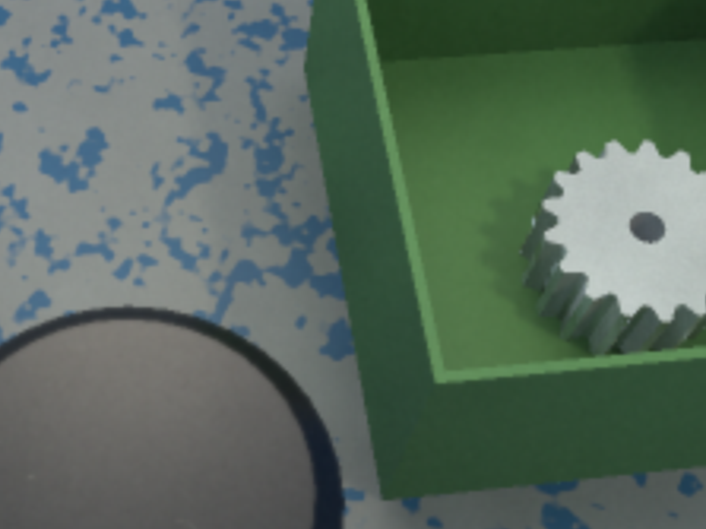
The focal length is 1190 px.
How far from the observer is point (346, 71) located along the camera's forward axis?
28.2 centimetres

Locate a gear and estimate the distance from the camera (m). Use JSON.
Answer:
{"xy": [625, 274], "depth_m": 0.289}

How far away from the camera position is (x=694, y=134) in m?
0.342

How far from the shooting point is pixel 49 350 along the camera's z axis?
143mm

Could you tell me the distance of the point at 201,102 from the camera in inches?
13.03

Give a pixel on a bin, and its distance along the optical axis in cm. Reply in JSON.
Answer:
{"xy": [675, 55], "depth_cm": 35.5}
